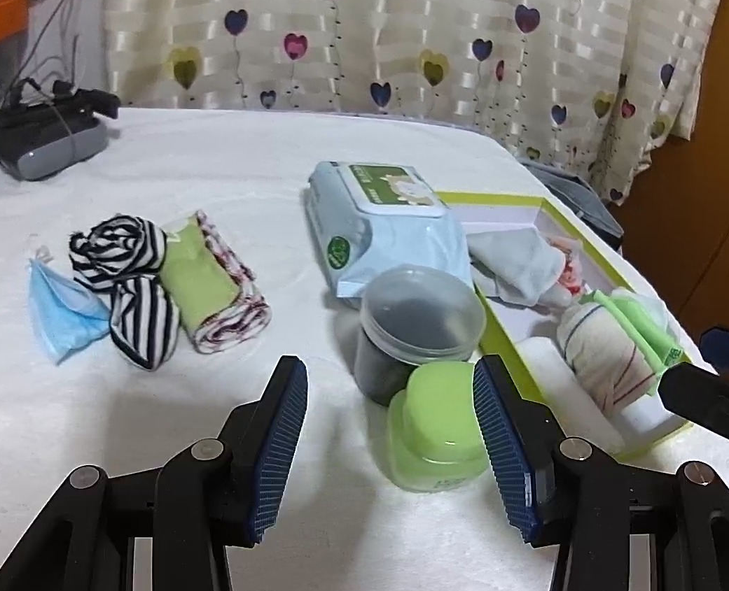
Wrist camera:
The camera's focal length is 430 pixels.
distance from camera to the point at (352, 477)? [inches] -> 8.5 in
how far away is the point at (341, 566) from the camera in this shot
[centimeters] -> 17.7 cm
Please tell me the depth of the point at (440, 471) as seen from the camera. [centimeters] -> 18.8 cm
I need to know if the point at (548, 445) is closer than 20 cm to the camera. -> Yep
